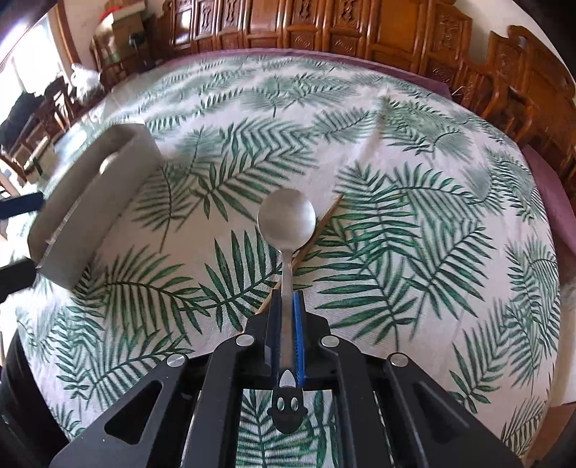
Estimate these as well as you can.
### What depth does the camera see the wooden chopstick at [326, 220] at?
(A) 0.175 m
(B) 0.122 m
(A) 0.175 m

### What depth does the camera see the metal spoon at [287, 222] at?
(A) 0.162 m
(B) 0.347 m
(A) 0.162 m

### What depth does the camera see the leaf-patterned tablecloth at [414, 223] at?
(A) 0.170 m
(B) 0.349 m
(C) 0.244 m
(A) 0.170 m

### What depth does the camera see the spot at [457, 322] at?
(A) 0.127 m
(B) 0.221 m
(A) 0.127 m

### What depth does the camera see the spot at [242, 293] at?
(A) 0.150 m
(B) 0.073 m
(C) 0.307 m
(A) 0.150 m

